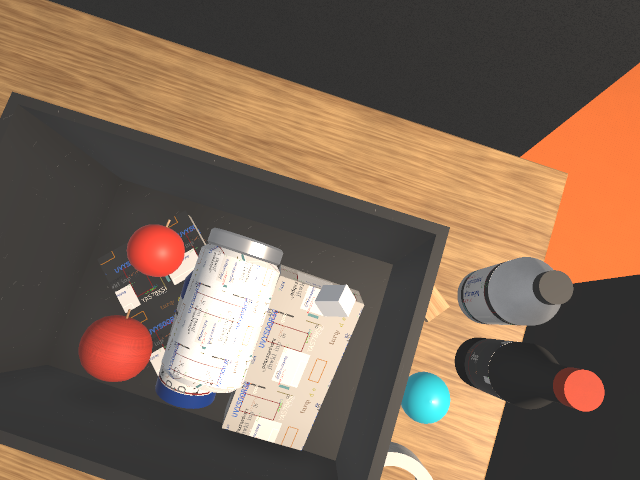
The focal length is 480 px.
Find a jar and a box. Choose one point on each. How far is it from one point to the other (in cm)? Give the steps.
Jar: pixel (222, 312), depth ≈ 39.8 cm
Box: pixel (290, 363), depth ≈ 50.1 cm
Gap across the image ≈ 8.5 cm
Depth gap = 50.1 − 39.8 = 10.3 cm
Total distance = √(gap across the image² + depth gap²) = √(8.5² + 10.3²) = 13.4 cm
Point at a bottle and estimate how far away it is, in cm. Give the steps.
Location: (526, 375)
Edge pixels: (516, 405), (542, 347)
Span in the image = √((542 − 516)² + (405 − 347)²) = 64 px
Real span ≈ 5.8 cm
Distance from the camera = focal length × real span / span in the image = 480 × 5.8 / 64 = 43.5 cm
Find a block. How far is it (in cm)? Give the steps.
Location: (335, 300)
Edge pixels: (315, 301), (355, 301)
Span in the image = 355 − 315 = 40 px
Real span ≈ 3.9 cm
Distance from the camera = focal length × real span / span in the image = 480 × 3.9 / 40 = 46.8 cm
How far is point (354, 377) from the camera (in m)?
0.58
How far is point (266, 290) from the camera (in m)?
0.42
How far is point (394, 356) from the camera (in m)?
0.40
